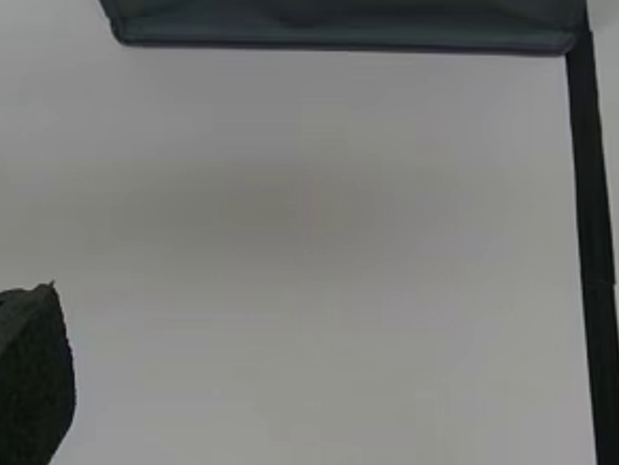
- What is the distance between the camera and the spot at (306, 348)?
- Depth: 45.0 centimetres.
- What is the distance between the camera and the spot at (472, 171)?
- Depth: 48.7 centimetres.
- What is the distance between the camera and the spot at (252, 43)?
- Depth: 53.5 centimetres.
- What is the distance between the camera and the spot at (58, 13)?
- Depth: 56.7 centimetres.
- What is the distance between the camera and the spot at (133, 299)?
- Depth: 47.2 centimetres.
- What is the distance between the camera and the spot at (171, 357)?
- Depth: 45.5 centimetres.
